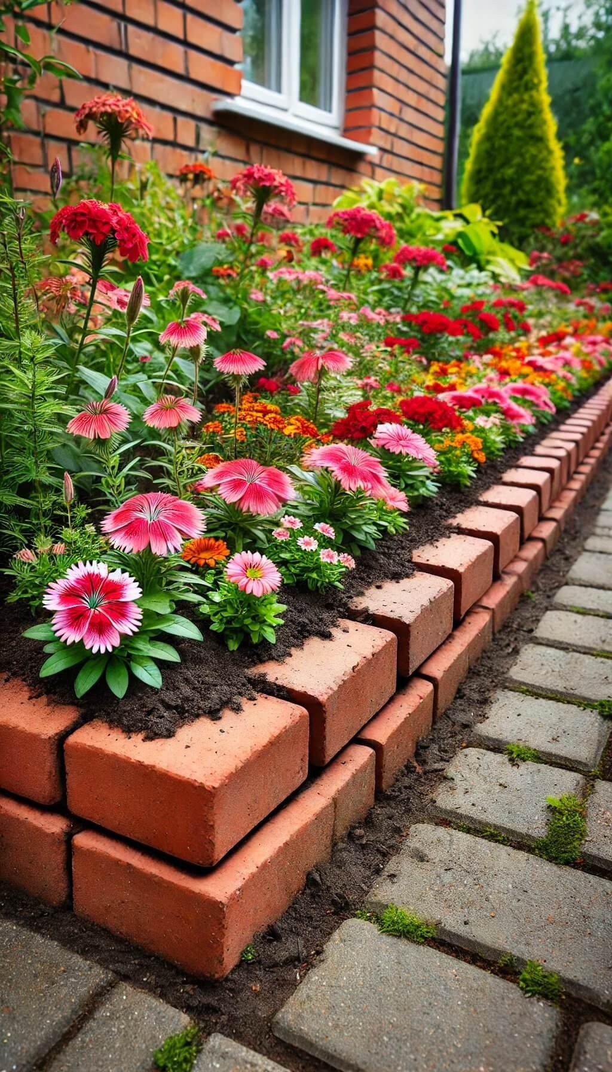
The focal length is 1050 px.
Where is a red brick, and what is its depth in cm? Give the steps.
Pixel: (199, 897)
Opposite edges: (77, 914), (328, 856)
Apparent size = √((328 − 77)² + (914 − 856)²) = 258 px
Real size ≈ 18.9 cm
Distance from the camera = focal length × real size ÷ apparent size = 1050 × 18.9 ÷ 258 = 76.9 cm
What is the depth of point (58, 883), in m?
0.809
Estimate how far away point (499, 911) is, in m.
0.808
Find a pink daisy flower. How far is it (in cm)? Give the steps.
Pixel: (153, 523)
Opposite edges: (101, 527), (205, 519)
Apparent size = √((205 − 101)² + (527 − 519)²) = 104 px
Real size ≈ 8.2 cm
Distance from the camera = focal length × real size ÷ apparent size = 1050 × 8.2 ÷ 104 = 82.8 cm
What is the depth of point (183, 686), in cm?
83.3
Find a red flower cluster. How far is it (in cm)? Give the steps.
Pixel: (101, 227)
Opposite edges: (55, 215), (148, 241)
Apparent size = √((148 − 55)² + (241 − 215)²) = 97 px
Real size ≈ 9.0 cm
Distance from the camera = focal length × real size ÷ apparent size = 1050 × 9.0 ÷ 97 = 97.4 cm
